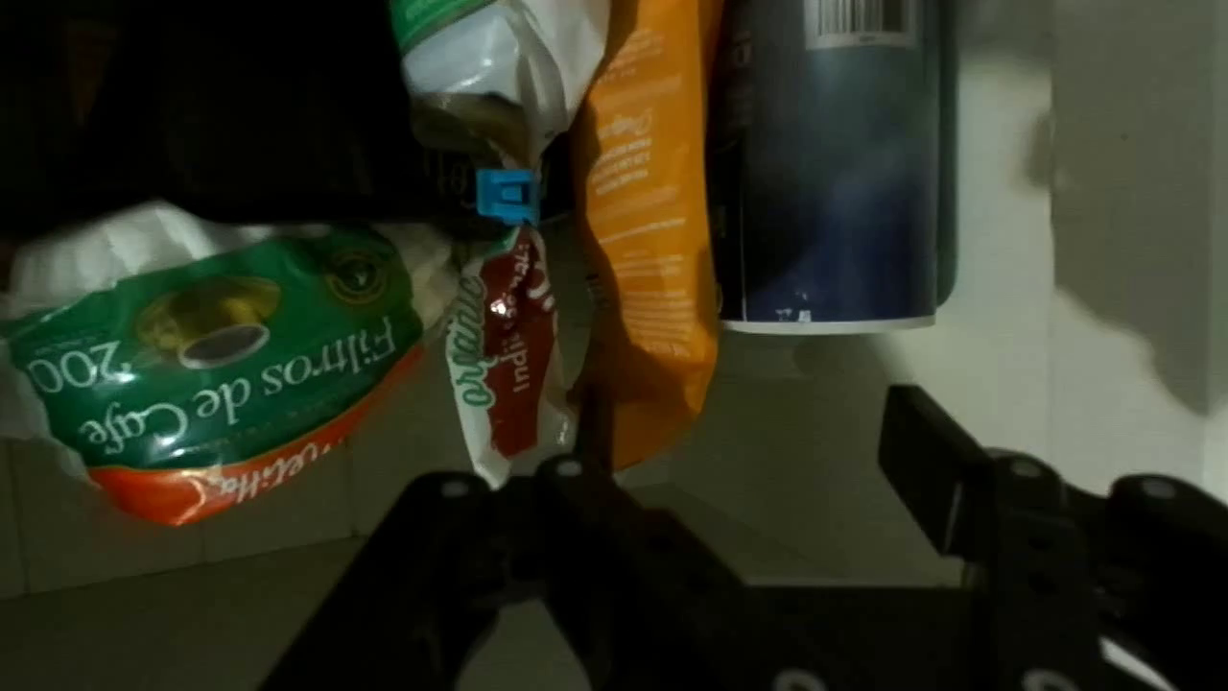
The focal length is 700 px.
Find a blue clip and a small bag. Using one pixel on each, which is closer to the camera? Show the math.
Blue clip: pixel (507, 197), depth ≈ 19.7 cm
Small bag: pixel (519, 356), depth ≈ 23.8 cm
Compare the depths: 19.7 < 23.8
Answer: blue clip
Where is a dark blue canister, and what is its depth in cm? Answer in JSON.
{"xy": [830, 192], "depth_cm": 23.7}
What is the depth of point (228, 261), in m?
0.165
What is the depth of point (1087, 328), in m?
0.188
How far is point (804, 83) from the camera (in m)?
0.235
